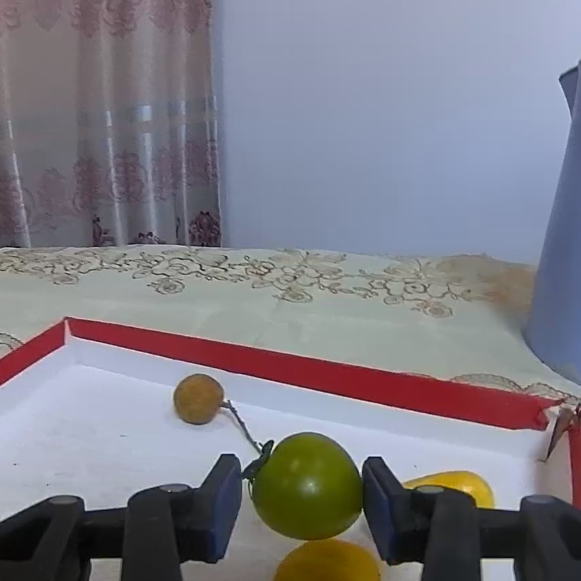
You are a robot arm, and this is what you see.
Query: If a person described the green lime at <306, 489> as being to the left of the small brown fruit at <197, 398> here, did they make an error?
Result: Yes.
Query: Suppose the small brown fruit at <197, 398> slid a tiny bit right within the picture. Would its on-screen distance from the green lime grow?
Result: No.
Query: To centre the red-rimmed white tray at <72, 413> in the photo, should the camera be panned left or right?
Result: Left.
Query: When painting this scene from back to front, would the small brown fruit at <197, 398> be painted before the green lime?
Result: Yes.
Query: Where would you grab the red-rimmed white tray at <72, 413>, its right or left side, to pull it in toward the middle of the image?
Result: Right.
